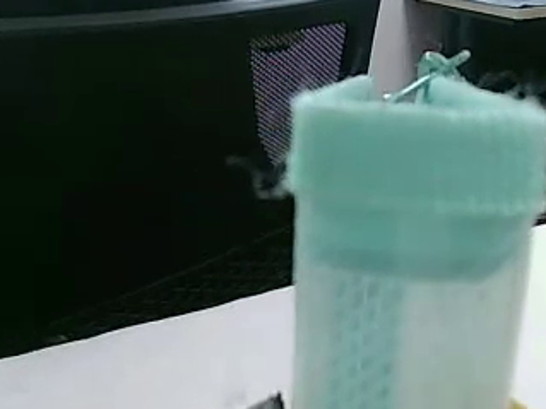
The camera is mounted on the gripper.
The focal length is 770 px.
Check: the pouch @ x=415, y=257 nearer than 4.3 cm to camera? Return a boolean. False
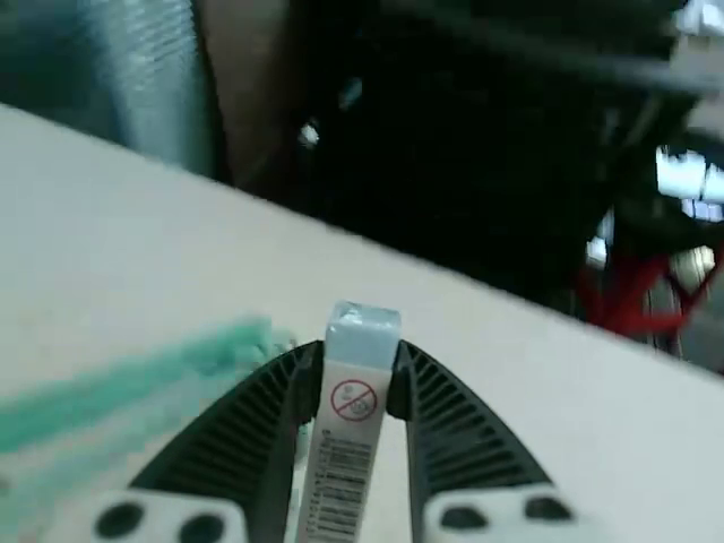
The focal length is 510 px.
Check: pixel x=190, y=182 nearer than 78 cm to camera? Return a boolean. True
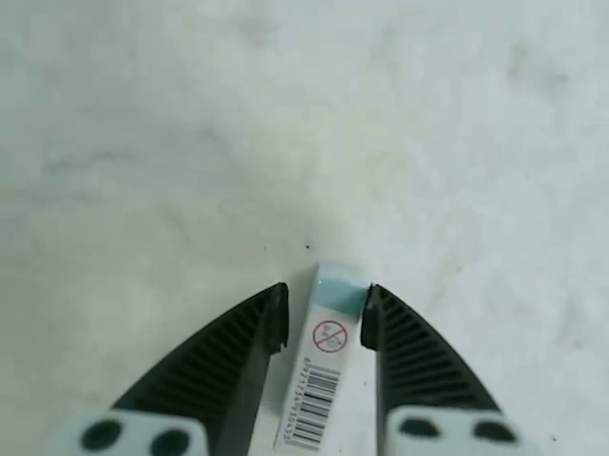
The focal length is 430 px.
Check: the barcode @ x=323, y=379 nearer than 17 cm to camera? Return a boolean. True
